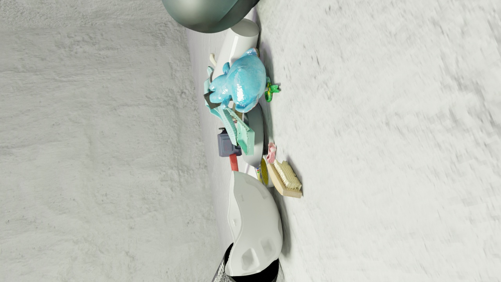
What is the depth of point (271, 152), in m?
0.94
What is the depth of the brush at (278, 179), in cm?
81.5
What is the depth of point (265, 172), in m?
1.01
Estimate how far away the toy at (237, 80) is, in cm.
93.1
